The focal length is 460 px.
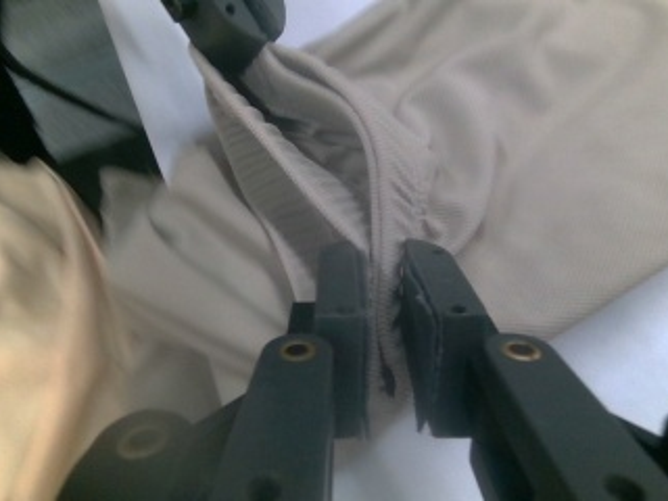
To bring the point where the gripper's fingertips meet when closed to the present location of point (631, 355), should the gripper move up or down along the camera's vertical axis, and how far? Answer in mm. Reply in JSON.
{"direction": "down", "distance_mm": 25}

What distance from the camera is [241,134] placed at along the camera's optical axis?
0.132m

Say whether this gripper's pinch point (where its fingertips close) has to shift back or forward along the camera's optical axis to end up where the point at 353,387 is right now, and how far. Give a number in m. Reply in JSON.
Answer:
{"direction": "back", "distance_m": 0.039}

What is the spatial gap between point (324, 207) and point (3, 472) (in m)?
0.172

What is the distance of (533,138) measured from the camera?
16.7cm

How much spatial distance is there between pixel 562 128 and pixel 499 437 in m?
0.144

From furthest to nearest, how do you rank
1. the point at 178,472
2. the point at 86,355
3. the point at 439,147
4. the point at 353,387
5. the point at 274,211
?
the point at 86,355, the point at 439,147, the point at 274,211, the point at 353,387, the point at 178,472

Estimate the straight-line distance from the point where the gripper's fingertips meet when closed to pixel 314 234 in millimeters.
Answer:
21

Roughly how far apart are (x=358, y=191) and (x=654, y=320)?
10.0 cm

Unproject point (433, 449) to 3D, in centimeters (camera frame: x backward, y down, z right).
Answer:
(-12.0, 5.3, 2.6)

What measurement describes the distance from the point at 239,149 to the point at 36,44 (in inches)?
62.88

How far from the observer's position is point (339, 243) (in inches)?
4.48

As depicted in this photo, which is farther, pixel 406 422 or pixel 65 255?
pixel 65 255

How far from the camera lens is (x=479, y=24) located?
19.9 centimetres

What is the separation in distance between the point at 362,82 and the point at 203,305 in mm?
115

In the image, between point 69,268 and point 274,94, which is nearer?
point 274,94

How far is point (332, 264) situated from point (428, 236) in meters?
0.055

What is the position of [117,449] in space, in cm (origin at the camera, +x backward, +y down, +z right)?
(-5.5, 2.4, -2.6)

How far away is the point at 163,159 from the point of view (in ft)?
0.600

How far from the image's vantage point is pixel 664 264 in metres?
0.133

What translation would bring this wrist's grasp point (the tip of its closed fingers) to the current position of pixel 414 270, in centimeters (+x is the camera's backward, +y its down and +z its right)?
(2.3, -0.2, 0.6)

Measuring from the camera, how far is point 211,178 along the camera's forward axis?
0.154 meters

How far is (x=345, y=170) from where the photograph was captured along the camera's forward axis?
142 millimetres

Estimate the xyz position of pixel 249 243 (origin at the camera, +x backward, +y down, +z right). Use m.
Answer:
(-0.135, -0.002, -0.025)

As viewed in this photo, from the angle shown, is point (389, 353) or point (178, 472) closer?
point (178, 472)

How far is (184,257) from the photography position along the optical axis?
142 mm

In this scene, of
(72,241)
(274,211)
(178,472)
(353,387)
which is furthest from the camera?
(72,241)
